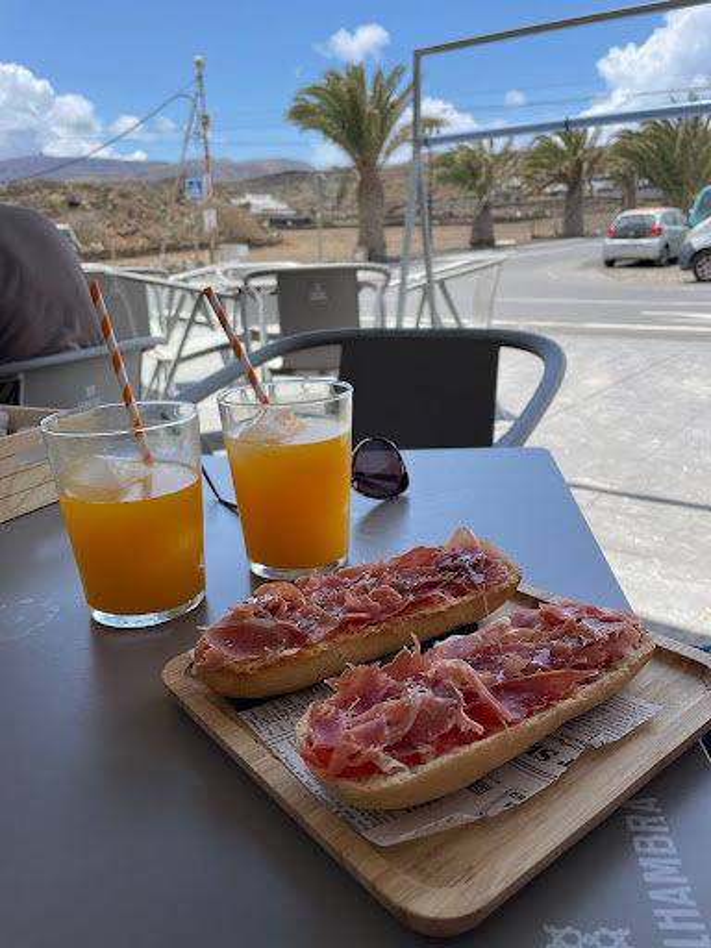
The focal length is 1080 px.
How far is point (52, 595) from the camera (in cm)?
64.5
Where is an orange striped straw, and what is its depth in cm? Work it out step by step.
Location: (119, 371)
Endpoints: (93, 282), (149, 463)
Span in pixels = √((149 − 93)² + (463 − 282)²) = 189 px
Physical span ≈ 10.4 cm
Depth = focal length × physical span ÷ span in pixels = 1080 × 10.4 ÷ 189 = 59.4 cm
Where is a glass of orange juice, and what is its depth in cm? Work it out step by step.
Location: (132, 508)
Endpoints: (113, 406), (152, 624)
Span in pixels = √((152 − 113)² + (624 − 406)²) = 221 px
Physical span ≈ 12.1 cm
Depth = focal length × physical span ÷ span in pixels = 1080 × 12.1 ÷ 221 = 59.1 cm
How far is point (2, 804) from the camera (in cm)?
46.5
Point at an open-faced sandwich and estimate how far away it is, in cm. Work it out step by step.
Location: (467, 702)
Endpoints: (308, 765), (641, 628)
Span in pixels = √((641 − 308)² + (765 − 628)²) = 360 px
Physical span ≈ 15.7 cm
Depth = focal length × physical span ÷ span in pixels = 1080 × 15.7 ÷ 360 = 47.1 cm
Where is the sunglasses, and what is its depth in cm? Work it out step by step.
Location: (363, 473)
Endpoints: (213, 493), (404, 465)
Span in pixels = √((404 − 213)² + (493 − 465)²) = 193 px
Physical span ≈ 13.6 cm
Depth = focal length × physical span ÷ span in pixels = 1080 × 13.6 ÷ 193 = 76.1 cm
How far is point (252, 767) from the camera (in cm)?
46.4
